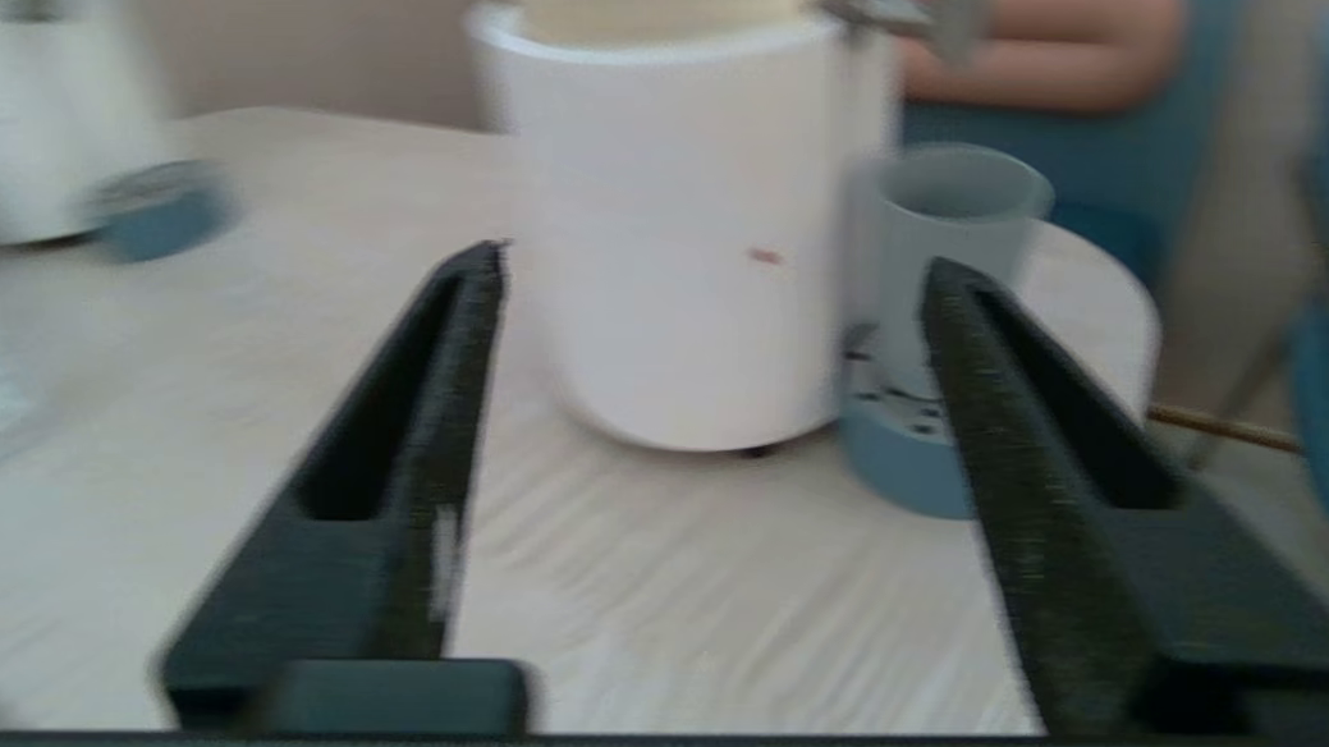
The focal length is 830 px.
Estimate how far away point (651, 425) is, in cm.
49.6
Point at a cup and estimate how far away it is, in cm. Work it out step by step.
Position in the image: (967, 195)
Opposite edges: (878, 357), (986, 149)
Span in the image = √((986 − 878)² + (357 − 149)²) = 234 px
Actual span ≈ 12.1 cm
Depth = focal length × actual span / span in the image = 830 × 12.1 / 234 = 42.9 cm
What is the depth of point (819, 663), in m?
0.379
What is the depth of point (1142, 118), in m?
1.185
